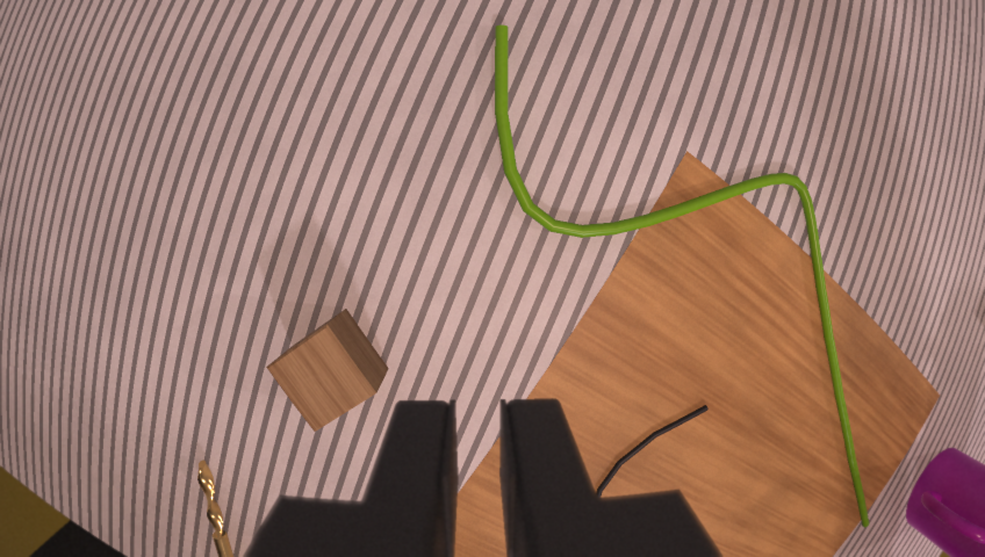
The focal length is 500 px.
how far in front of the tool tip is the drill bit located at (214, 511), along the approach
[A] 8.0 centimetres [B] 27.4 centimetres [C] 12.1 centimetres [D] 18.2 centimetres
C

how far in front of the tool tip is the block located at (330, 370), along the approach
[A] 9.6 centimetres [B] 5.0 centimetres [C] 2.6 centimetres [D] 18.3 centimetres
A

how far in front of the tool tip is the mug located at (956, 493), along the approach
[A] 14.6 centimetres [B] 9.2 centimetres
B

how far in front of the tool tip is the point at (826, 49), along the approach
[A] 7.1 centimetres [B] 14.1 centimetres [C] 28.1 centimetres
B

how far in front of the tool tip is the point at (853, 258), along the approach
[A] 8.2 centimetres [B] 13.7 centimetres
B

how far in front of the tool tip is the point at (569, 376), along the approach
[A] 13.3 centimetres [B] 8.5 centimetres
A

